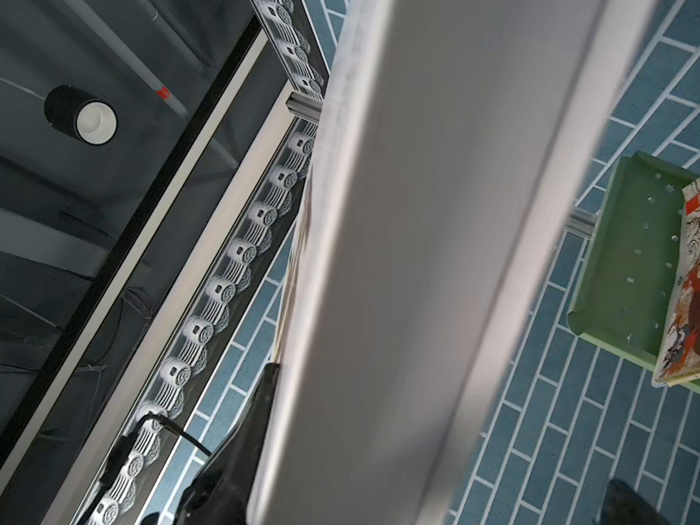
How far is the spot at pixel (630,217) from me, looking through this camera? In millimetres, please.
356 millimetres
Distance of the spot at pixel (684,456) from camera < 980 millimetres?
yep
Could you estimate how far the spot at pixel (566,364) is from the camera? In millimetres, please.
656 millimetres
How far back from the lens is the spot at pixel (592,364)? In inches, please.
25.4 inches
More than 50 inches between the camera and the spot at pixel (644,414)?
nope
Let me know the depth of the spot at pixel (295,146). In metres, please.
0.878 metres
